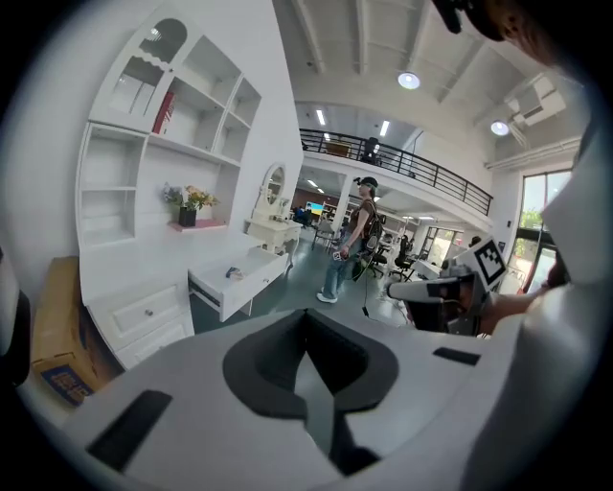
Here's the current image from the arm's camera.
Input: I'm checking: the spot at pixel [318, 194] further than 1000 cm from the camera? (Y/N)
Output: N
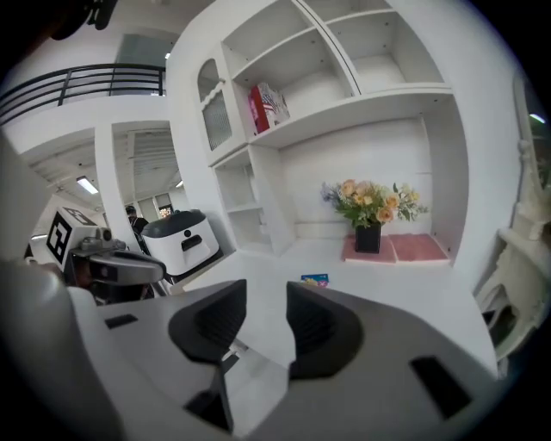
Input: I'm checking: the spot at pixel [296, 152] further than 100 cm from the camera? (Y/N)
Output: N
